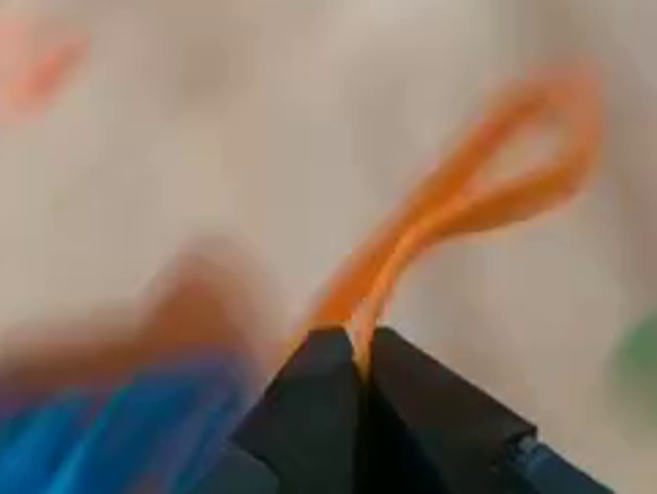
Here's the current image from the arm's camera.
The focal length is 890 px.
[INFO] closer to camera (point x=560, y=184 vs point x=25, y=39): Point x=560, y=184.
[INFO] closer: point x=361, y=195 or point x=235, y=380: Point x=235, y=380.
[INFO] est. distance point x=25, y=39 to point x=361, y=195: 17 cm.
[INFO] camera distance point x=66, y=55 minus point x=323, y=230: 8 cm.
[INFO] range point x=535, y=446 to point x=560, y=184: 17 cm.
